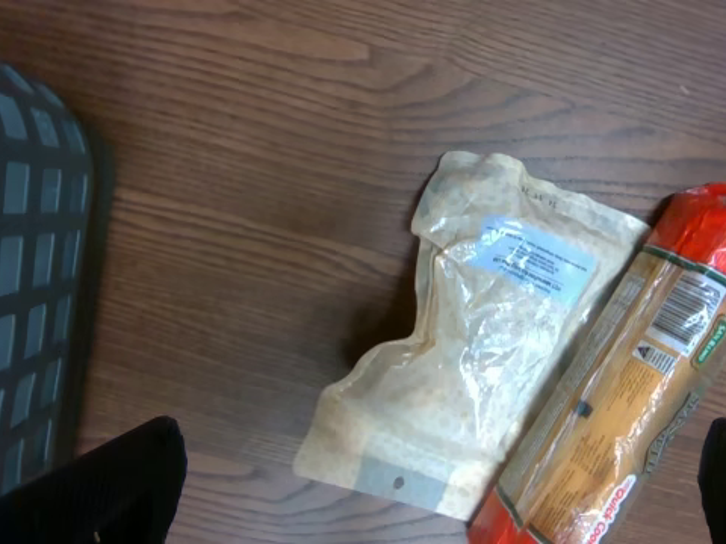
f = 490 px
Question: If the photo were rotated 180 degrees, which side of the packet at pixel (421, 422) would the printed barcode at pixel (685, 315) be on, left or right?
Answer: Left.

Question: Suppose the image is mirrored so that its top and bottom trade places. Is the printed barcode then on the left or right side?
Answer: Right.

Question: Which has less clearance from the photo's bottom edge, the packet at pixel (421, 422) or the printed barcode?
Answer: The packet.

